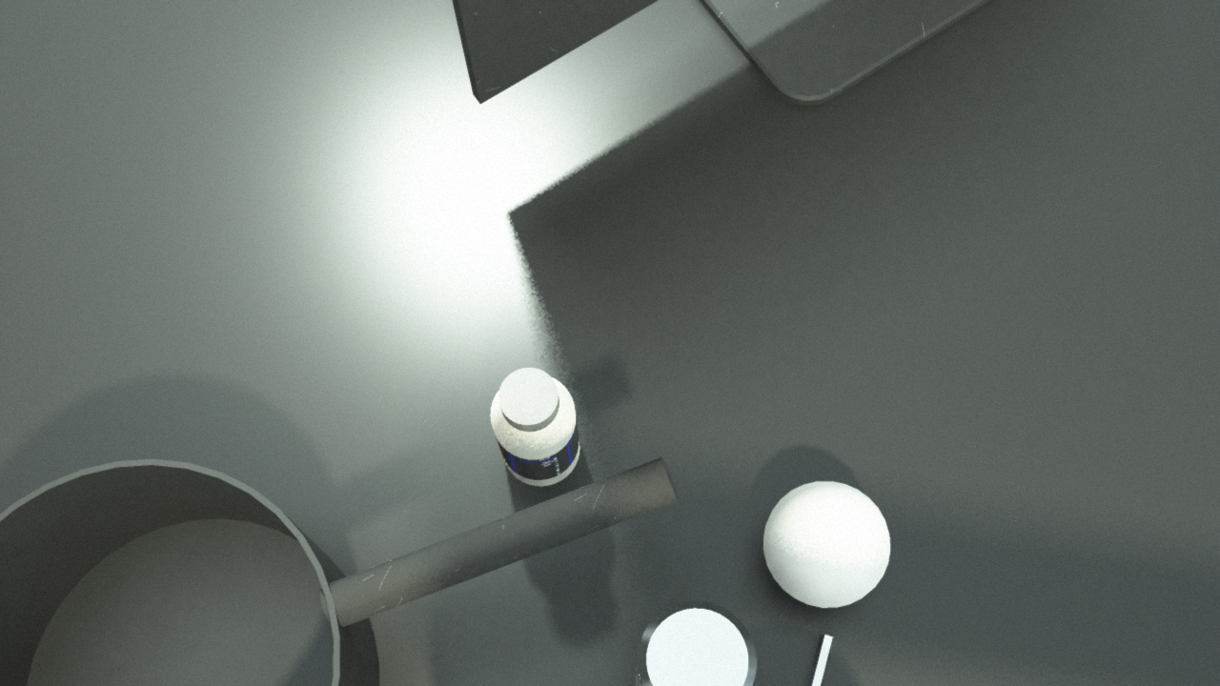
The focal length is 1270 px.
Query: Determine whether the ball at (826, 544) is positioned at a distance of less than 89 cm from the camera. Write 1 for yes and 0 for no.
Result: 1
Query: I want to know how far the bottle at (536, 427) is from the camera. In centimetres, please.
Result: 63.8
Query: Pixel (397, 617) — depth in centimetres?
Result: 70.2
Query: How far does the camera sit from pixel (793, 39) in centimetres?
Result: 81.1
